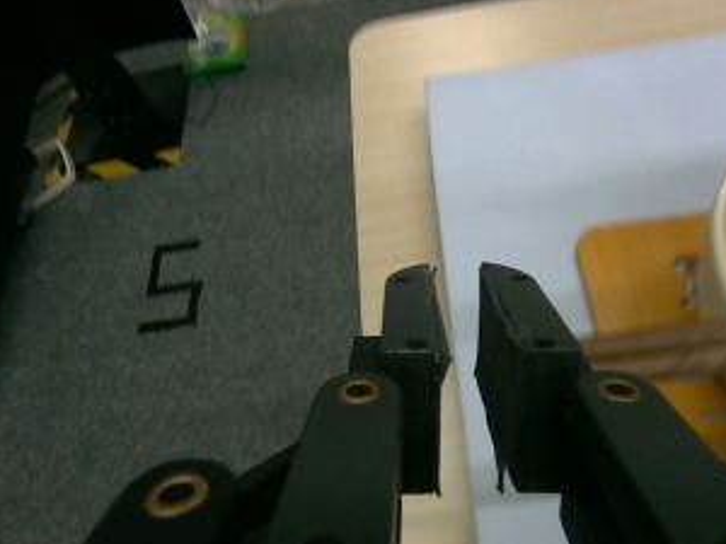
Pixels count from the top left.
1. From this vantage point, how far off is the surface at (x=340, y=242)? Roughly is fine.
Somewhere near 106 cm.
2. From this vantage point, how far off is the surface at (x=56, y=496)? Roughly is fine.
Somewhere near 91 cm.
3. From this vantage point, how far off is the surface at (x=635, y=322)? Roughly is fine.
Somewhere near 20 cm.
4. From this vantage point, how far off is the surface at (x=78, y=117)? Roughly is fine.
Somewhere near 137 cm.
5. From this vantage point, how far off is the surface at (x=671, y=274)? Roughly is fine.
Somewhere near 21 cm.
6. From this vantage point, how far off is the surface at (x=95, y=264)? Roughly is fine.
Somewhere near 115 cm.
